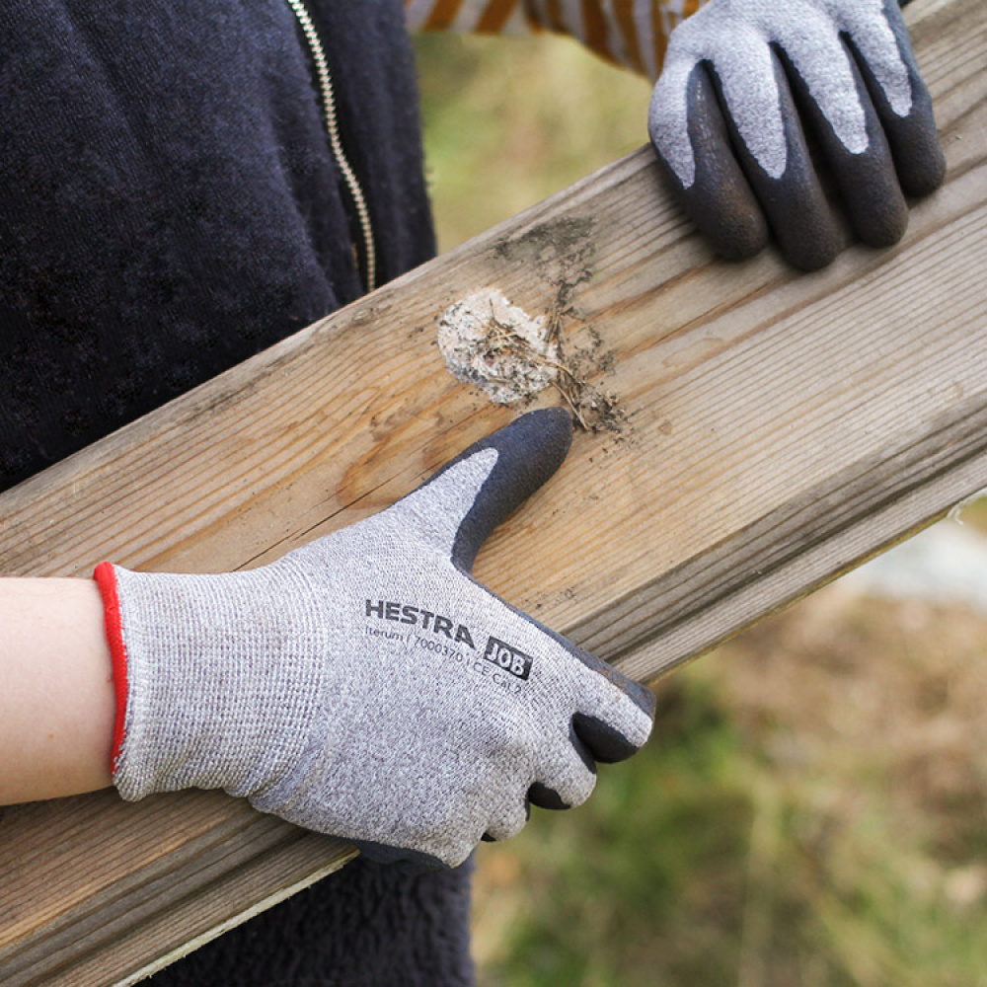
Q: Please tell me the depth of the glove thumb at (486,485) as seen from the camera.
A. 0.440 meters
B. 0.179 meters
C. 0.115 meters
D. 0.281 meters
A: A
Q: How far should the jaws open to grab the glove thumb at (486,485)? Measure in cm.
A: 2.7 centimeters
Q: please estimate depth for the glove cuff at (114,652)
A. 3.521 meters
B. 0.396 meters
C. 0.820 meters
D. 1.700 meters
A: B
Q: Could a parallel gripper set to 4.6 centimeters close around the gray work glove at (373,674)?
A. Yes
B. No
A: B
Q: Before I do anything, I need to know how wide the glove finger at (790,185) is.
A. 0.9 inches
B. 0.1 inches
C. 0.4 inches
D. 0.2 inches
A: A
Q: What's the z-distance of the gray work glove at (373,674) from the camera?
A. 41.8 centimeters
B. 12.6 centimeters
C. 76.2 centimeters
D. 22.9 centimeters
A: A
